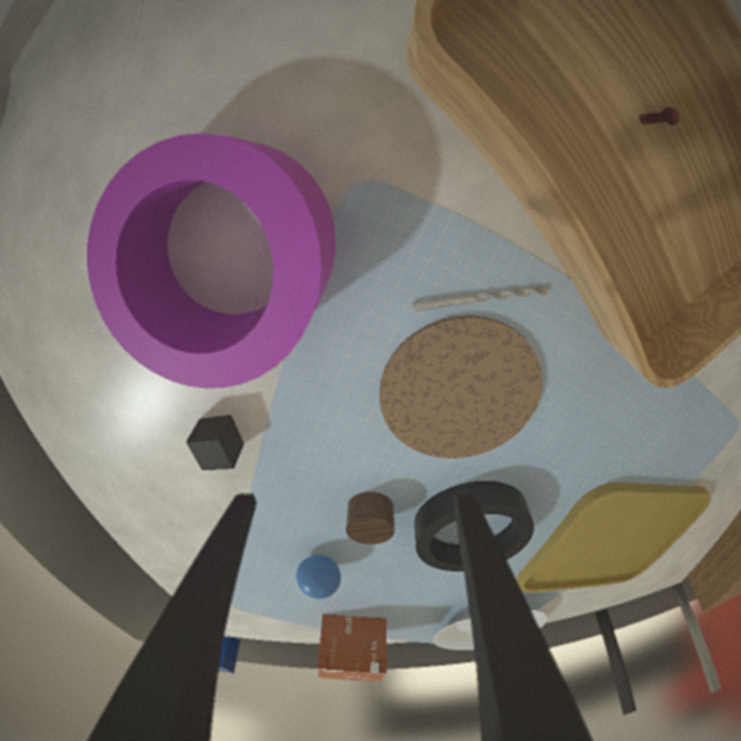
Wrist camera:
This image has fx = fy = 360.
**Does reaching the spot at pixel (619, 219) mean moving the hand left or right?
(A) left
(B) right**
(B) right

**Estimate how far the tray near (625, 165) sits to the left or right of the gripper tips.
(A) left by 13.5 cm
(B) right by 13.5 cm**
(B) right by 13.5 cm

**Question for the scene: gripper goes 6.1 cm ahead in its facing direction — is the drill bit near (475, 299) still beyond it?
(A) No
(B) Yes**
(B) Yes

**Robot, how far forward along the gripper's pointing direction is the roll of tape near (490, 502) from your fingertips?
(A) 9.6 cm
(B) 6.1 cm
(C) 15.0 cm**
(A) 9.6 cm

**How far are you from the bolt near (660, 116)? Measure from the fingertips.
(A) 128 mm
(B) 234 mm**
(B) 234 mm

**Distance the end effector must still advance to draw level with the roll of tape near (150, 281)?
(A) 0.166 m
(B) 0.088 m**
(B) 0.088 m

